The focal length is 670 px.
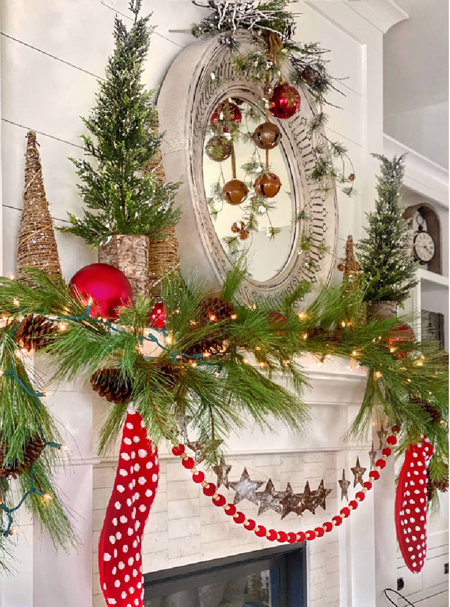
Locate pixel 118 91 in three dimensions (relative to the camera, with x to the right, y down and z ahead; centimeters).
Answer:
(-22, -43, 134)

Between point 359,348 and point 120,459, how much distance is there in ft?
2.31

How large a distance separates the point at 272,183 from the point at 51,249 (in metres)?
0.76

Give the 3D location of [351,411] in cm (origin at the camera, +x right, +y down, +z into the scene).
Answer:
(39, 33, 206)

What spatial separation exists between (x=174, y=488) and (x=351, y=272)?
0.86 meters

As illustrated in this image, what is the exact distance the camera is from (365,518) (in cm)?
212

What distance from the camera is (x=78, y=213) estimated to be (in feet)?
4.73

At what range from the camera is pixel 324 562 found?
2018 millimetres

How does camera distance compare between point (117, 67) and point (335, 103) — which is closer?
point (117, 67)

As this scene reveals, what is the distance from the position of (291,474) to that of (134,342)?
0.93 meters

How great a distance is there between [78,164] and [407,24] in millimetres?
1957

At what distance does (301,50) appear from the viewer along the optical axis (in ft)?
6.19

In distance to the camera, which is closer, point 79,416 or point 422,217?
point 79,416

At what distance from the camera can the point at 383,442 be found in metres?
2.01

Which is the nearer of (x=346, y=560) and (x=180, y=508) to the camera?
(x=180, y=508)

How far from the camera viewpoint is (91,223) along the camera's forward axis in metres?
1.34

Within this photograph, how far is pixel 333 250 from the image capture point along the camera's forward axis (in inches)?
80.0

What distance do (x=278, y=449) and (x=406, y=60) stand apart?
204 centimetres

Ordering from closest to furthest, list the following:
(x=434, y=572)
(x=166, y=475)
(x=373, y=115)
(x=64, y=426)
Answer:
(x=64, y=426)
(x=166, y=475)
(x=373, y=115)
(x=434, y=572)

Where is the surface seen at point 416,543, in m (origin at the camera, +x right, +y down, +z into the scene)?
(0.57, 0.72, 1.99)

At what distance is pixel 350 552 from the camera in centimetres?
208

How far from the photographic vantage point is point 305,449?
1.91 m

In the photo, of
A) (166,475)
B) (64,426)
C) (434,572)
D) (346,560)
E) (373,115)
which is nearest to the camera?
(64,426)
